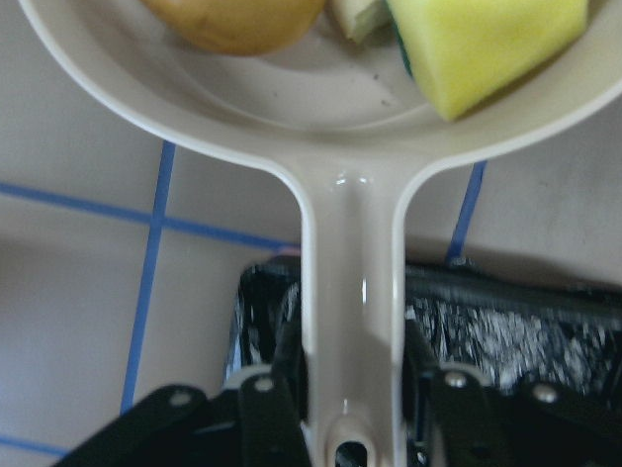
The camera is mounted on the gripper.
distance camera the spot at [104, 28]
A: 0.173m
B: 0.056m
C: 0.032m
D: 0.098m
A: 0.173m
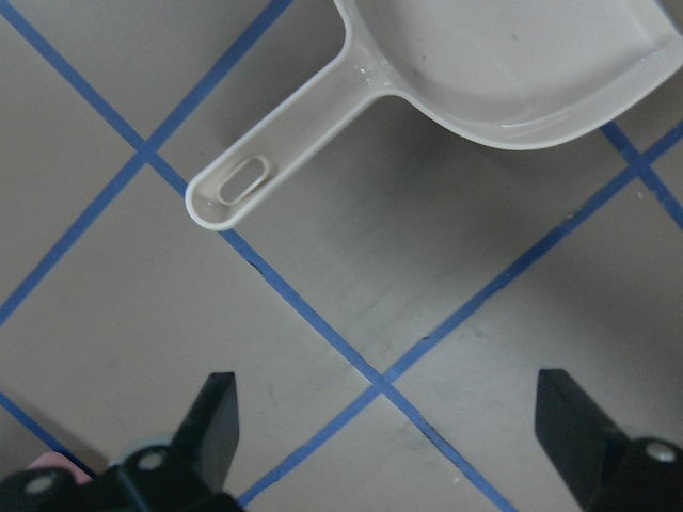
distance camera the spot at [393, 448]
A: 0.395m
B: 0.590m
A: 0.395m
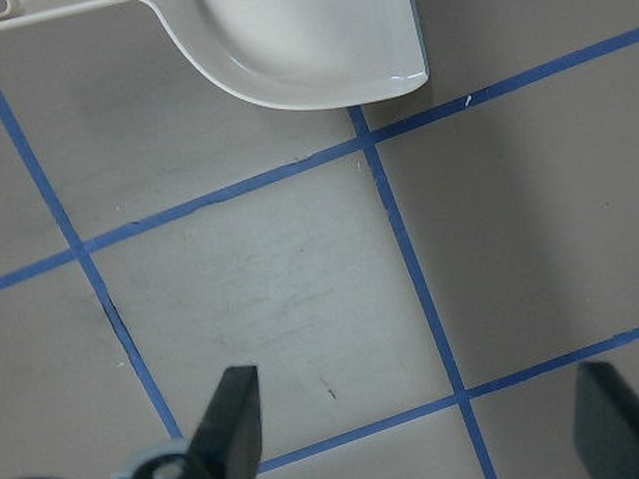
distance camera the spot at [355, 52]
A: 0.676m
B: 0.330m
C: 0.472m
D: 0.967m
C: 0.472m
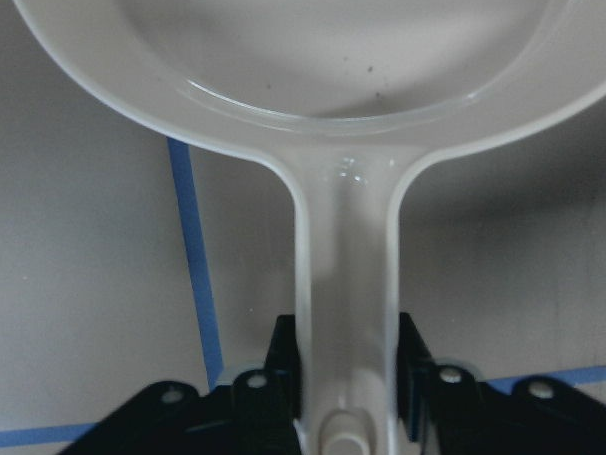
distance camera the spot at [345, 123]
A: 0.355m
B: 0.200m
B: 0.200m
